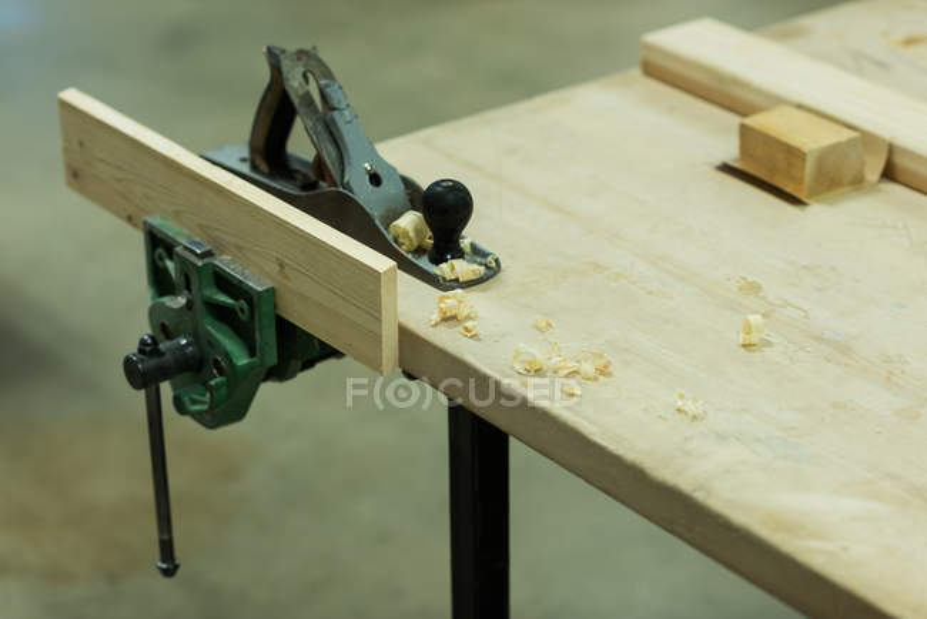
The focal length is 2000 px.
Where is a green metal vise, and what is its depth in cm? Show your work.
Location: (218, 325)
Edge pixels: (147, 220), (258, 385)
Span in pixels = √((258 − 147)² + (385 − 220)²) = 199 px
Real span ≈ 16.2 cm
Depth = focal length × real span ÷ span in pixels = 2000 × 16.2 ÷ 199 = 162.8 cm
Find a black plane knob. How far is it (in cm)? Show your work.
Location: (447, 217)
Edge pixels: (444, 261), (448, 178)
Span in pixels = √((448 − 444)² + (261 − 178)²) = 83 px
Real span ≈ 6.4 cm
Depth = focal length × real span ÷ span in pixels = 2000 × 6.4 ÷ 83 = 154.2 cm
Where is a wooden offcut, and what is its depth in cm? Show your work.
Location: (236, 228)
Edge pixels: (59, 111), (395, 328)
Span in pixels = √((395 − 59)² + (328 − 111)²) = 400 px
Real span ≈ 31.6 cm
Depth = focal length × real span ÷ span in pixels = 2000 × 31.6 ÷ 400 = 158.0 cm
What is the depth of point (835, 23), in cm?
210.1
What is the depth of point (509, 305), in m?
1.531
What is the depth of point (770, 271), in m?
1.584
